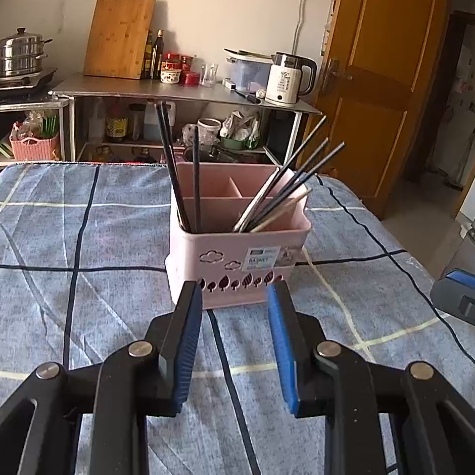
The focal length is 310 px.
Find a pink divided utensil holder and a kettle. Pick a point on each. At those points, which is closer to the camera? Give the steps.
Pink divided utensil holder: pixel (234, 267), depth ~ 33.8 cm
Kettle: pixel (284, 83), depth ~ 128.1 cm
Depths: 33.8 < 128.1
Closer: pink divided utensil holder
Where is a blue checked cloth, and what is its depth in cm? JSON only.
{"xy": [54, 270], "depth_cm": 34.6}
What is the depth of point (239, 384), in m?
0.274
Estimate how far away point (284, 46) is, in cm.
161.0
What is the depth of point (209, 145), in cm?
159.3
